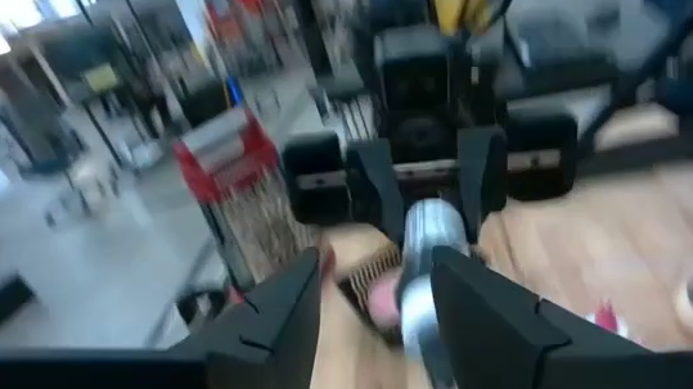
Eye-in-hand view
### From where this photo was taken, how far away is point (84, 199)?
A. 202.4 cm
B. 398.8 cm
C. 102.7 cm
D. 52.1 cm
B

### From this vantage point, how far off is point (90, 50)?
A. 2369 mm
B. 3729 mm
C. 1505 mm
B

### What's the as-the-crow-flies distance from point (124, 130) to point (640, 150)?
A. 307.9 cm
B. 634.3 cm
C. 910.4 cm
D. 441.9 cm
D

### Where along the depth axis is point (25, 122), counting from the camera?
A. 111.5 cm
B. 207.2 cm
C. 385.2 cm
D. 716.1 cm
C

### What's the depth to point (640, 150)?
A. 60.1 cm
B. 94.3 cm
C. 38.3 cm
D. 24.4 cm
A

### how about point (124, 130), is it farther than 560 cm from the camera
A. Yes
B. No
B

